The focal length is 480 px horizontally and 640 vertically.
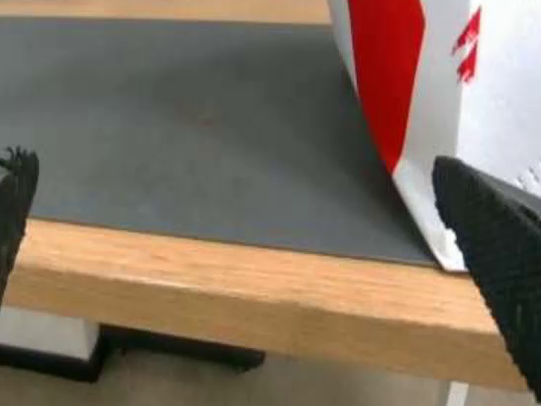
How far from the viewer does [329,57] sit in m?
0.503

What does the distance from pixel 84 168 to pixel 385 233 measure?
0.200m

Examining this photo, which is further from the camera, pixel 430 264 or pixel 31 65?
pixel 31 65

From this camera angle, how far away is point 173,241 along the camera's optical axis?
0.892ft

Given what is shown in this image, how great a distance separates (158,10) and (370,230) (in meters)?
0.491

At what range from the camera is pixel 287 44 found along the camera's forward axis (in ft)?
1.766

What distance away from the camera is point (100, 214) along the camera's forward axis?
282mm

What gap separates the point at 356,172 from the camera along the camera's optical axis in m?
0.333

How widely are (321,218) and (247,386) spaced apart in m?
1.015

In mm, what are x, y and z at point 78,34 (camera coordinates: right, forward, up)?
(-236, 558, 156)

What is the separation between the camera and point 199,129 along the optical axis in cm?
36.9

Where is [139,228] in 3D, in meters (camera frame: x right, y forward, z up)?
(-0.077, 0.275, -0.011)

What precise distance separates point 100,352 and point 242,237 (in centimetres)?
110.0

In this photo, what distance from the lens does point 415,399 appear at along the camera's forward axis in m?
1.252

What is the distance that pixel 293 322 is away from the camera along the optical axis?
0.250m

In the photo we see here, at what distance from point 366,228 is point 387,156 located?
33mm

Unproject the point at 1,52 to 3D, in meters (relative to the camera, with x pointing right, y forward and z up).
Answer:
(-0.309, 0.507, 0.130)

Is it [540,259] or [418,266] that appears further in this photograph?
[418,266]

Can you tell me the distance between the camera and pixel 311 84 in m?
0.445

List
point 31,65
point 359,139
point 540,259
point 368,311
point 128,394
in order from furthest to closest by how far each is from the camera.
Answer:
point 128,394, point 31,65, point 359,139, point 368,311, point 540,259

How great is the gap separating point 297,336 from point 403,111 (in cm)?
10.6

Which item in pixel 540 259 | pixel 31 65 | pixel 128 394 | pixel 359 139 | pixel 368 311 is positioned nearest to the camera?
pixel 540 259

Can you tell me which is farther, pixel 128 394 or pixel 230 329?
pixel 128 394
